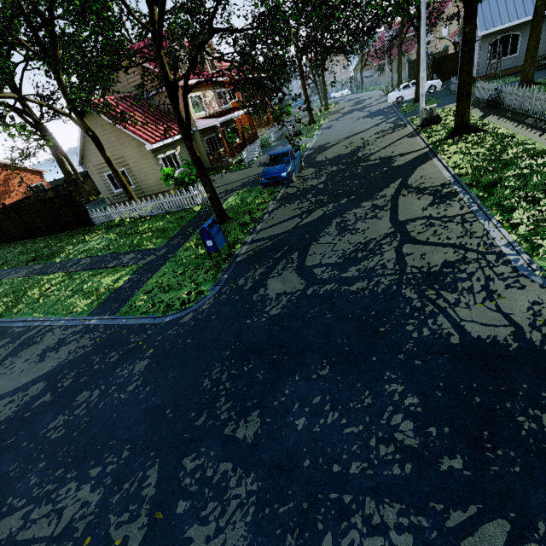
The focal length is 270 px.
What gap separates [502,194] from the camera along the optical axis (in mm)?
7484

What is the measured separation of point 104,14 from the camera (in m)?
6.54

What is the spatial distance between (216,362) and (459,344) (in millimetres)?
4224

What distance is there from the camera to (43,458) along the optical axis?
15.2 ft

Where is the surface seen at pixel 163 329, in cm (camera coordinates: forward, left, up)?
(673, 270, -140)

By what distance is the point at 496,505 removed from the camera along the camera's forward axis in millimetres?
2736

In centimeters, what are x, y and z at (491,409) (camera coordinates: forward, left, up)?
(343, -275, -172)

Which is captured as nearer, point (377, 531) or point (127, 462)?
point (377, 531)

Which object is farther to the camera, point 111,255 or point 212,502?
point 111,255

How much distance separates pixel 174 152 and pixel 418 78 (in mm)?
20500

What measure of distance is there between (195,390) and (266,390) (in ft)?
4.46

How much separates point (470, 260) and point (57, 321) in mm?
11534

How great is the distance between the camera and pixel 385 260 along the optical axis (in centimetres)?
656

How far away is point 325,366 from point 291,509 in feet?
6.47

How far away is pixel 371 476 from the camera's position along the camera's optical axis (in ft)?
10.5

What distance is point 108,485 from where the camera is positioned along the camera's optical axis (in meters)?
3.96

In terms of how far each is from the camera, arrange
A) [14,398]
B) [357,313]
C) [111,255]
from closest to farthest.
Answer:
[357,313], [14,398], [111,255]

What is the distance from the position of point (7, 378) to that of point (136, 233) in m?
8.46

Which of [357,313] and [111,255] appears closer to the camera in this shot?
[357,313]

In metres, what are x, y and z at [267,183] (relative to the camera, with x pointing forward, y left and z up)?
(13.69, 0.28, 4.47)

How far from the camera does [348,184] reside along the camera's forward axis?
11.7 meters

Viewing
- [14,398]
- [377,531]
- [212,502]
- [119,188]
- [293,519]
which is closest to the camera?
[377,531]

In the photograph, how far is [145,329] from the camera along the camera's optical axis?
6941 millimetres
